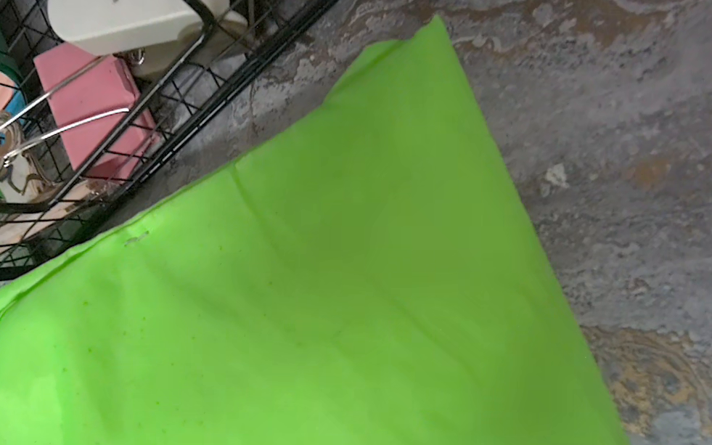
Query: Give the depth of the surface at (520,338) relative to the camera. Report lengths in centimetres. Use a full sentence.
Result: From where the picture was taken, the surface at (520,338) is about 13.6 cm away.
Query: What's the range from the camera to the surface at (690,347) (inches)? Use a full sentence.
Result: From the lens, the surface at (690,347) is about 6.1 in away.
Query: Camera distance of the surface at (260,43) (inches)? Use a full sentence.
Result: From the lens, the surface at (260,43) is about 7.2 in away.
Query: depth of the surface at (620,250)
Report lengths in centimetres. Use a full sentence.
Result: The surface at (620,250) is at a depth of 16.1 cm.
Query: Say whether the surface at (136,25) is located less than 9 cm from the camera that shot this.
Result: Nope
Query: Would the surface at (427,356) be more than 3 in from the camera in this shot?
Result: Yep
